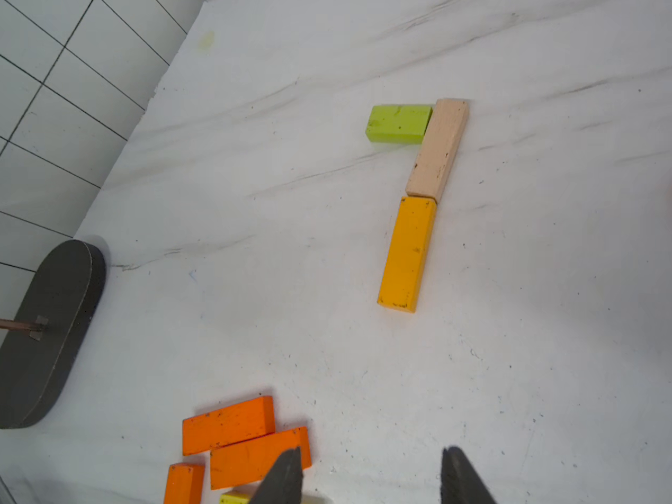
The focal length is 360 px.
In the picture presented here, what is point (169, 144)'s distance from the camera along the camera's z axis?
0.508 m

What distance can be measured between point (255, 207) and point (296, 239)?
0.230 ft

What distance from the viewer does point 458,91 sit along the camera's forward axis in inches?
13.02

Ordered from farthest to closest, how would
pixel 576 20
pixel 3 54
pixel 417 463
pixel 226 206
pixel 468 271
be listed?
pixel 3 54
pixel 226 206
pixel 576 20
pixel 468 271
pixel 417 463

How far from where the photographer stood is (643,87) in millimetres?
257

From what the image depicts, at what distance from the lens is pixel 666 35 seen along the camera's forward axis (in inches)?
10.28

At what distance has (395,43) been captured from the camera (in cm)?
38.6

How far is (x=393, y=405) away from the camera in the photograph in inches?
10.41

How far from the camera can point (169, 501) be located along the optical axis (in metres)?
0.310

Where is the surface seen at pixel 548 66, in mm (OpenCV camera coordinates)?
(186, -150, 297)

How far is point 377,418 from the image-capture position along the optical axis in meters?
0.267

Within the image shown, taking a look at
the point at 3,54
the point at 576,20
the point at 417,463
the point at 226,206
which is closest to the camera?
the point at 417,463

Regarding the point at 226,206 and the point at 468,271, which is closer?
the point at 468,271

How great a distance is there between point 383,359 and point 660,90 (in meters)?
0.287

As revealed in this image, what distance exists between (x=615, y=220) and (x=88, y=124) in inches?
25.65

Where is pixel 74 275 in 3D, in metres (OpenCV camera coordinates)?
(-0.316, 0.027, 0.470)

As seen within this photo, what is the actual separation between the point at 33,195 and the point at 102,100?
15.4cm

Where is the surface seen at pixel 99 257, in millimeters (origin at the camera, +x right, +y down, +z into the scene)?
(-294, 7, 482)

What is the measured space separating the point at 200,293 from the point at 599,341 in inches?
14.25

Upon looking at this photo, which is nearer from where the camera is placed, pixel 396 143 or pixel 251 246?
pixel 396 143

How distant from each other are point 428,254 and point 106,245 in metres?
0.424

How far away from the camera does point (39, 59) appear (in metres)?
0.498

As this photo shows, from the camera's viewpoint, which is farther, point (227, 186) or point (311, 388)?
point (227, 186)
